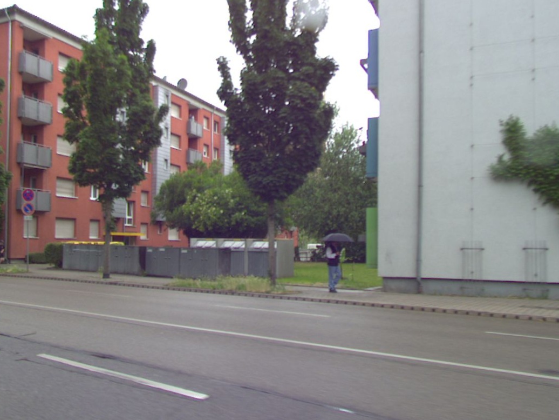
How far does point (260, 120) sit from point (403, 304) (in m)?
6.38

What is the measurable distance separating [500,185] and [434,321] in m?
6.08

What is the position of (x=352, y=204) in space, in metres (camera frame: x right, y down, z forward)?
(5.35, -0.43, 41.02)

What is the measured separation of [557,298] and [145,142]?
15369 millimetres

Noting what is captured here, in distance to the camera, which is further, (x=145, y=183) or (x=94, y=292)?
(x=145, y=183)

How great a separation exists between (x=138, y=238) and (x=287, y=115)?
2943 centimetres

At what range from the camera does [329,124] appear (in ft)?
56.0

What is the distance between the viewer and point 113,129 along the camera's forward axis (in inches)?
781

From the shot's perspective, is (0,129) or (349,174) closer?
(0,129)

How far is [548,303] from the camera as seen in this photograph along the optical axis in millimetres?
14008

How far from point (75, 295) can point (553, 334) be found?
42.0 ft

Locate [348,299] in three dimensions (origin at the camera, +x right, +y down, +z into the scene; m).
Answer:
(1.86, 2.40, 15.02)

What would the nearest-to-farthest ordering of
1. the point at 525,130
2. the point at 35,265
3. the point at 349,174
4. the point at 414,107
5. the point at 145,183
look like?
the point at 525,130 → the point at 414,107 → the point at 145,183 → the point at 35,265 → the point at 349,174

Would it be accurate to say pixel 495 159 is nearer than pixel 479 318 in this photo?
No

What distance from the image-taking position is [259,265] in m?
23.2

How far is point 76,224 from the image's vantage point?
120ft

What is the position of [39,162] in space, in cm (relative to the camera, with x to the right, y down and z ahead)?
(-1519, -289, 3288)

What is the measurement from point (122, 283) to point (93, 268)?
4.19 m

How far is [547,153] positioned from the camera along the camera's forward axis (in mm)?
15003

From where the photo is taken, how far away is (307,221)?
150 feet

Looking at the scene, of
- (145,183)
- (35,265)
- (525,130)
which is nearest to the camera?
(525,130)

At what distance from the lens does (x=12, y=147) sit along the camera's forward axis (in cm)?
3162

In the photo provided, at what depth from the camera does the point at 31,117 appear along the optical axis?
3258 centimetres
